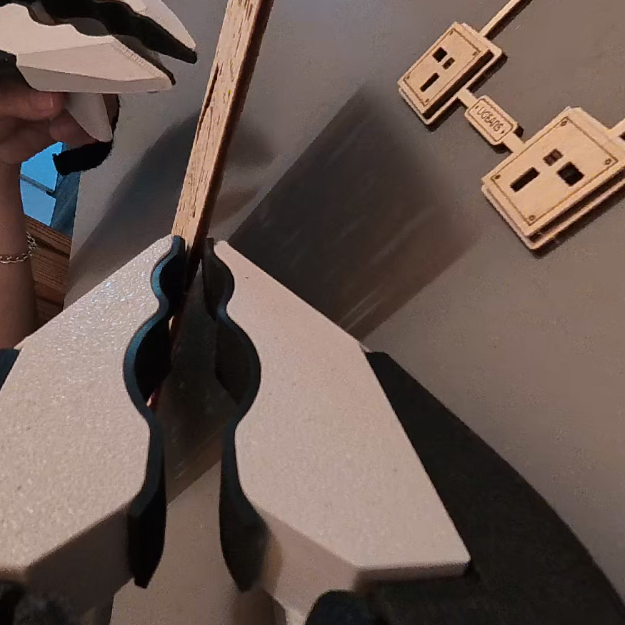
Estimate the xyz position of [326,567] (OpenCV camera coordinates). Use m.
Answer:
(0.000, 0.029, 0.068)

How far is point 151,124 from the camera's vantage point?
39.2cm

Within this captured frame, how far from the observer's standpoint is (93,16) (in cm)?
22.9

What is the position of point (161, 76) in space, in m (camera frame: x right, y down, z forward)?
(-0.058, -0.086, 0.201)

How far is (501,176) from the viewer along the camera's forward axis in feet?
0.468

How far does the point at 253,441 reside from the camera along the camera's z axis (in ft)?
0.259

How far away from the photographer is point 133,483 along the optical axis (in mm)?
70

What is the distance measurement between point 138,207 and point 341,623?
31.8cm

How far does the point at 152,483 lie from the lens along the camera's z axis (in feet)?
0.231

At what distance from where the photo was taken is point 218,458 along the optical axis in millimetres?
183

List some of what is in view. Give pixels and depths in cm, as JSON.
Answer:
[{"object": "sheet", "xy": [230, 89], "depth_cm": 12.3}]

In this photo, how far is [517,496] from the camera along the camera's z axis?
0.261ft
